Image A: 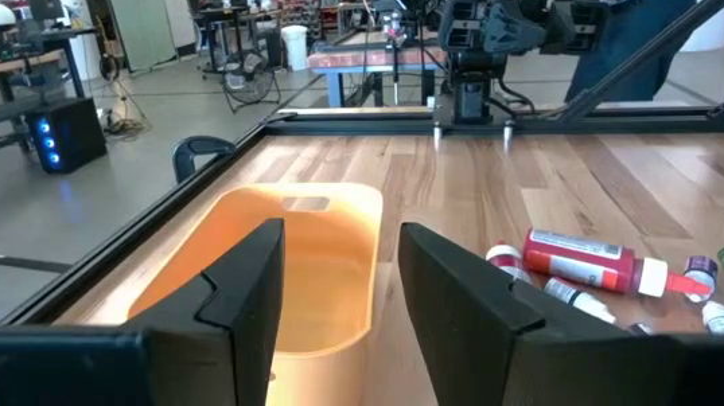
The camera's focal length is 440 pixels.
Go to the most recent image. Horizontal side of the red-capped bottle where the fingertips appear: left
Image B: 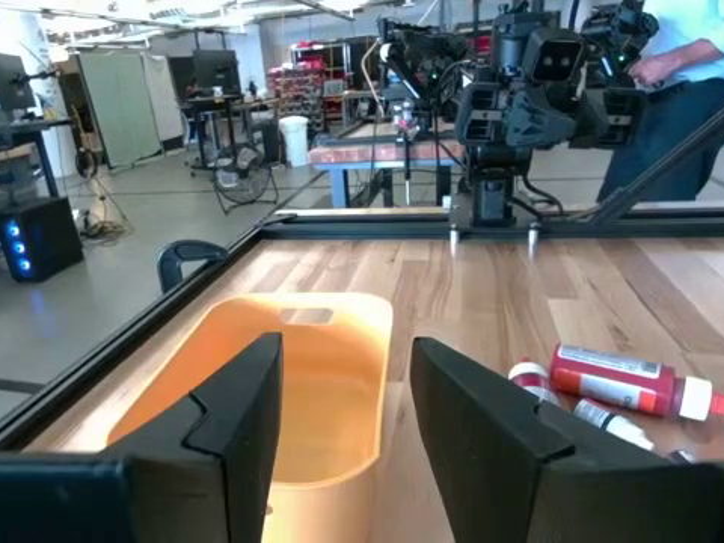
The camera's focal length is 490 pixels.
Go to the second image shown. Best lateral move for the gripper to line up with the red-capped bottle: right.
